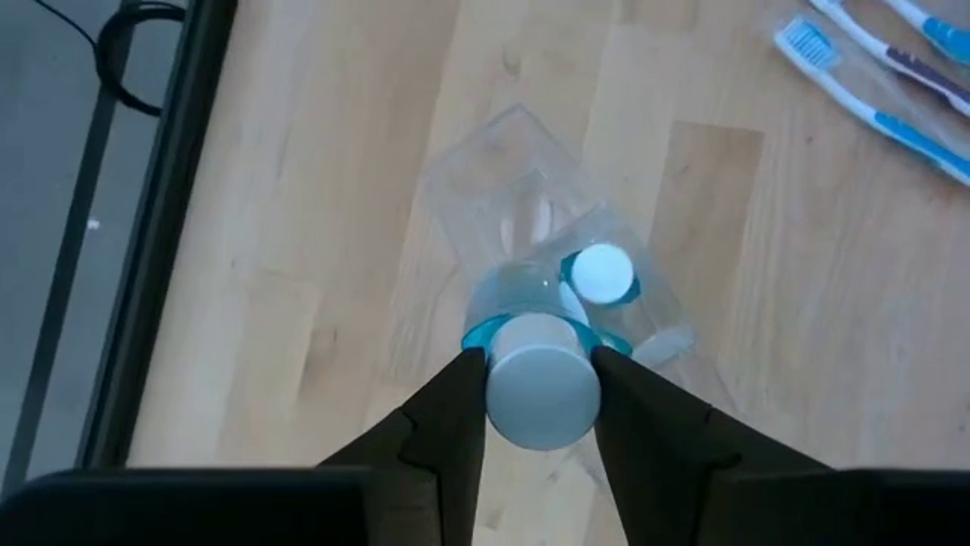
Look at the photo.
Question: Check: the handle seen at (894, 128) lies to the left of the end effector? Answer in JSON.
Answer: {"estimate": false}

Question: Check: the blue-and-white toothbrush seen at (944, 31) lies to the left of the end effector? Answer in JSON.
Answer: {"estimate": false}

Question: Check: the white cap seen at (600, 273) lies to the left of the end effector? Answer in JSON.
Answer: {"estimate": false}

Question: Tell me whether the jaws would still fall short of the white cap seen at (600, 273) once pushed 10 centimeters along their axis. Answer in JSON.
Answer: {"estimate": false}

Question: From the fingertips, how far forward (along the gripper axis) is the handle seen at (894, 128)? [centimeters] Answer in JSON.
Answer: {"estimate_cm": 15.9}

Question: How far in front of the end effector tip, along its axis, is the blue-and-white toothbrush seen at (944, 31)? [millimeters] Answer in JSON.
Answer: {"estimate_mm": 173}

